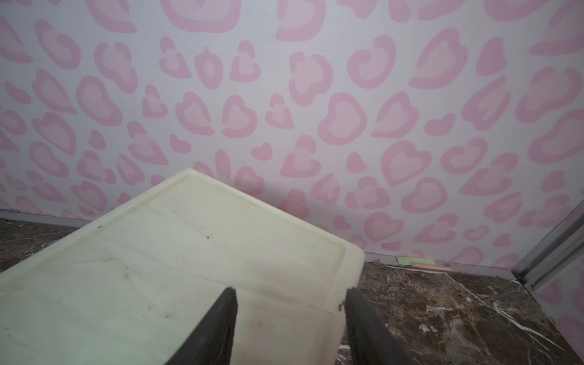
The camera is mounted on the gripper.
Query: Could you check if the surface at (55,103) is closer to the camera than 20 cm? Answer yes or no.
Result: no
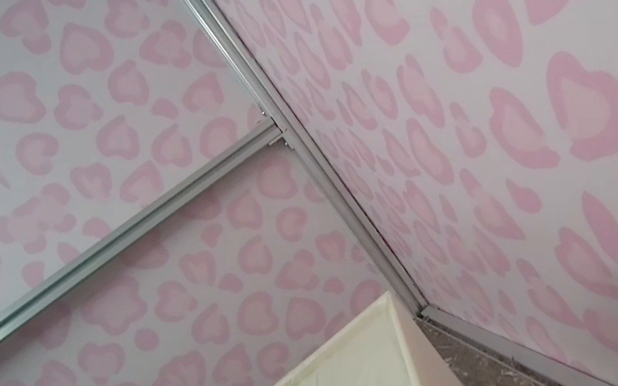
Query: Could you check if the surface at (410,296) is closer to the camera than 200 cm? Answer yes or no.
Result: yes
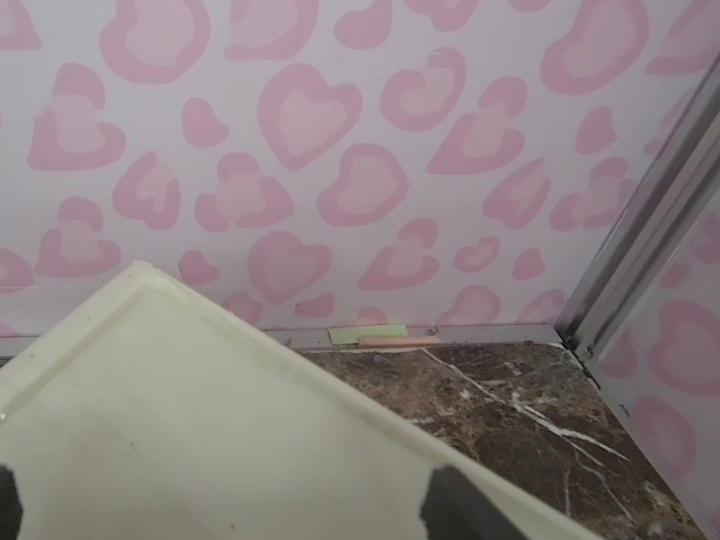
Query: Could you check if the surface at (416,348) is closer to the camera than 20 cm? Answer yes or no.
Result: no
